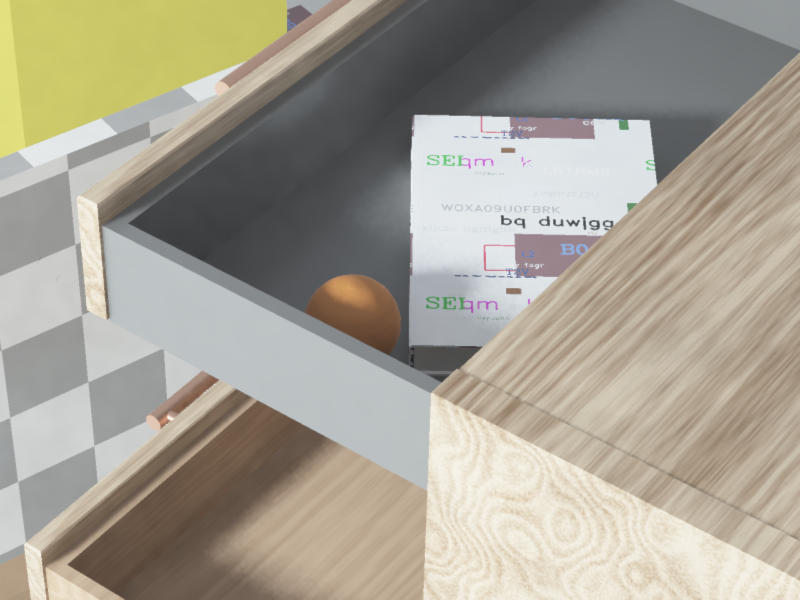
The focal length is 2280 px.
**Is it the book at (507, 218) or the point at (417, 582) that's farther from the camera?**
the point at (417, 582)

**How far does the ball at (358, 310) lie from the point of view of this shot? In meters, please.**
around 0.98 meters

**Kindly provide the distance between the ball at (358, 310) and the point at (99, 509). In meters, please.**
around 0.30 meters

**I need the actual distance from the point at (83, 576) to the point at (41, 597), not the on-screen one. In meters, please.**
around 0.04 meters

